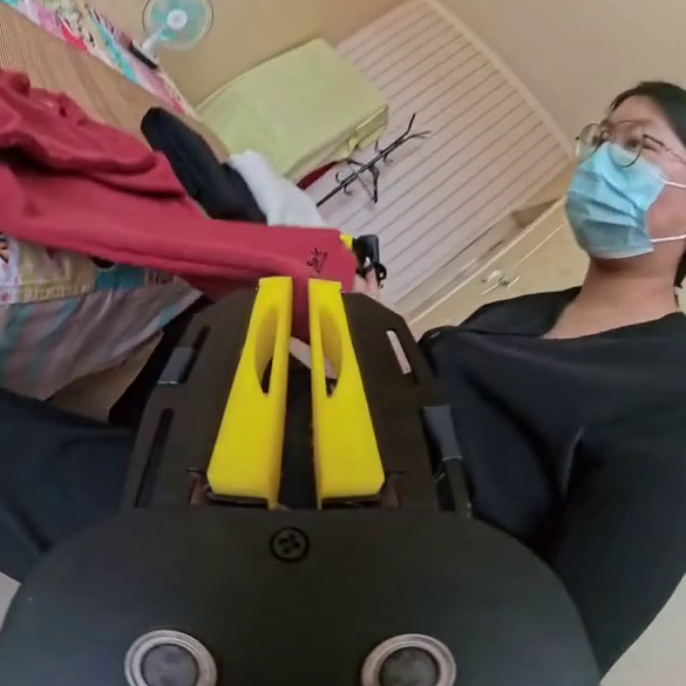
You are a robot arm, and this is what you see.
Determine the additional camera distance of point (430, 178) over point (285, 63). Answer: 68 cm.
Report the point-to-point distance between point (507, 32) and point (285, 63). Answer: 211 cm.
Point (381, 189) closer than 400 cm to the lens? Answer: Yep.
Tell me if point (507, 32) is nearer to the camera than 100 cm. Answer: Nope.
